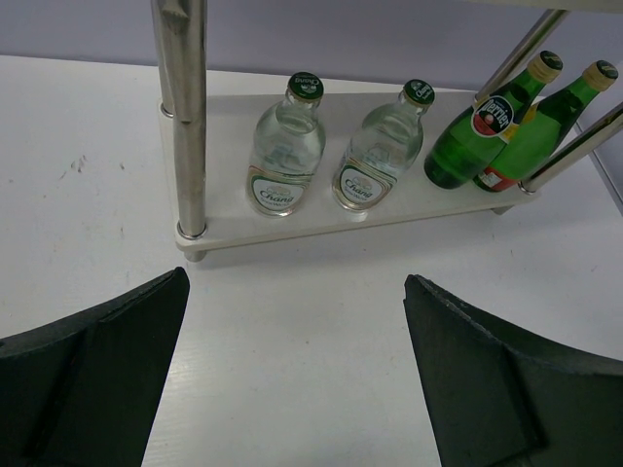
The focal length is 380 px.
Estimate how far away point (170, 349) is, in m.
0.134
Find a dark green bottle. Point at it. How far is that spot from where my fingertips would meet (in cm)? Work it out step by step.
Where the fingertips would meet: pixel (294, 281), depth ≈ 14.9 cm
Dark green bottle: pixel (481, 131), depth ≈ 41.1 cm
Forward = object depth − fingertip depth = 41.1 − 14.9 = 26.2 cm
Right of the fingertips ≈ 19.2 cm
Down from the fingertips ≈ -13.1 cm
Total distance = √(forward² + right² + down²) = √(26.2² + 19.2² + (-13.1)²) = 35.0 cm
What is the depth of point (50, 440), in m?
0.073
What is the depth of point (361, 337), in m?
0.453
